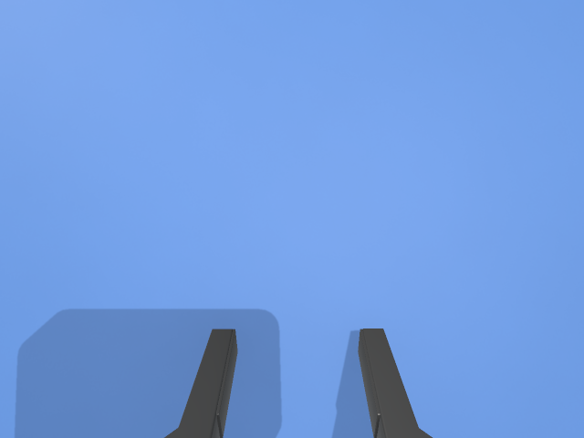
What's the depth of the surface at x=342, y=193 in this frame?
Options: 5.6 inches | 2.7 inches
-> 5.6 inches
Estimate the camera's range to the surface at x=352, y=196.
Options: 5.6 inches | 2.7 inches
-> 5.6 inches
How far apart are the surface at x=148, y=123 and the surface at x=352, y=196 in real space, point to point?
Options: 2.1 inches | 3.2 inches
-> 3.2 inches
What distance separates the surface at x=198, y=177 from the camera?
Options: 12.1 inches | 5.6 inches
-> 5.6 inches
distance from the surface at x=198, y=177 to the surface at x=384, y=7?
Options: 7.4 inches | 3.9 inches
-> 3.9 inches
